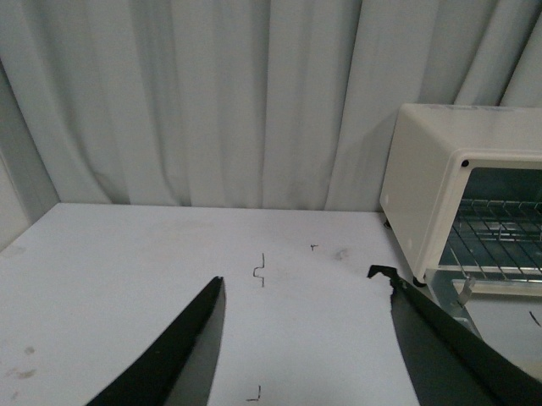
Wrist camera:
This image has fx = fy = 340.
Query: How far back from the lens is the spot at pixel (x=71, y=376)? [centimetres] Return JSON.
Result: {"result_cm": 35.2}
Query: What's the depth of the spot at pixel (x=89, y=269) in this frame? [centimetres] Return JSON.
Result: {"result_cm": 49.5}
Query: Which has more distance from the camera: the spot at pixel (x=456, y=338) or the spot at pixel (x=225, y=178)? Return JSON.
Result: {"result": "spot at pixel (x=225, y=178)"}
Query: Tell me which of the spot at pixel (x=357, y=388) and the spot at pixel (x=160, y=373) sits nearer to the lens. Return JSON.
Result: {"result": "spot at pixel (x=160, y=373)"}
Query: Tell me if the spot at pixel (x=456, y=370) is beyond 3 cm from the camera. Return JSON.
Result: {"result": true}
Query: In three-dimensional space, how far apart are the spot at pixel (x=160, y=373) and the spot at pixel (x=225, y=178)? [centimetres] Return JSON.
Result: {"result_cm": 54.8}
